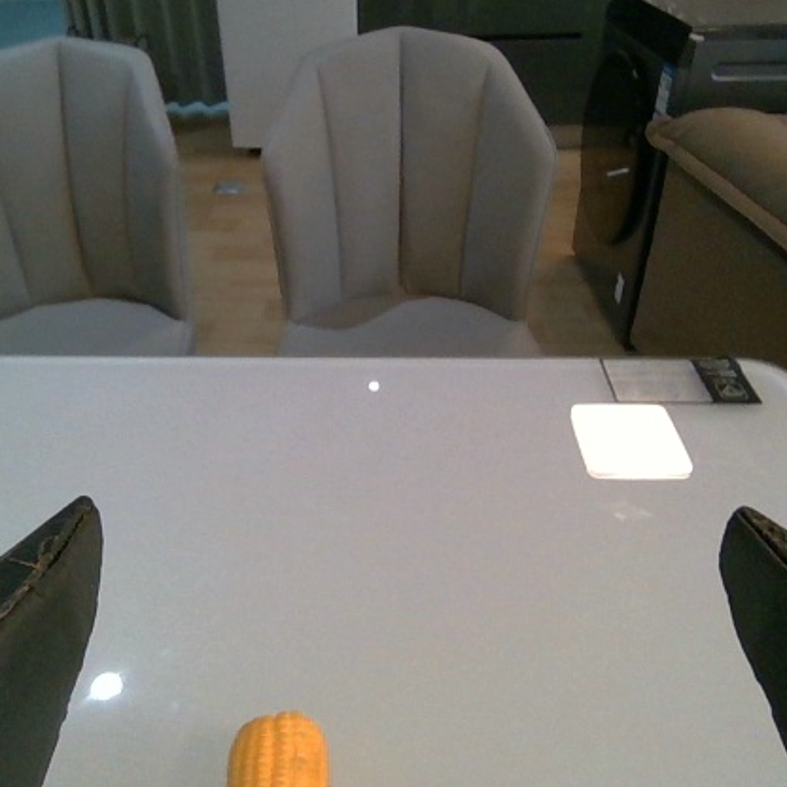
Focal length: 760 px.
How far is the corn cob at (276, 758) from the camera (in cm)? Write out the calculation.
True size ≈ 5.1 cm
Opposite edges: (229, 758), (330, 758)
Size in pixels = 330 − 229 = 101 px
Depth = focal length × true size / size in pixels = 760 × 5.1 / 101 = 38.4 cm
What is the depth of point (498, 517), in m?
0.596
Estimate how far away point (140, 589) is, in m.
0.535
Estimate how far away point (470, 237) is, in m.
1.276
